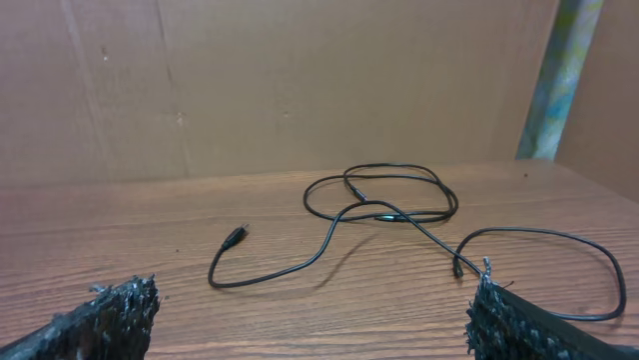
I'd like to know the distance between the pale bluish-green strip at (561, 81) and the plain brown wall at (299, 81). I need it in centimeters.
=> 51.8 centimetres.
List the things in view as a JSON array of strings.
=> ["black cables", "wooden tabletop", "brown panels", "bluish-green strip", "gripper fingers"]
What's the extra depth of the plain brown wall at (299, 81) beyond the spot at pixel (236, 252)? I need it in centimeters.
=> 16.1 centimetres.
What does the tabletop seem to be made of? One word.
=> Wood
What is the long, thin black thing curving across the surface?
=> A black cable
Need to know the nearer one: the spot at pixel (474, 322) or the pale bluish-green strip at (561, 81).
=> The spot at pixel (474, 322).
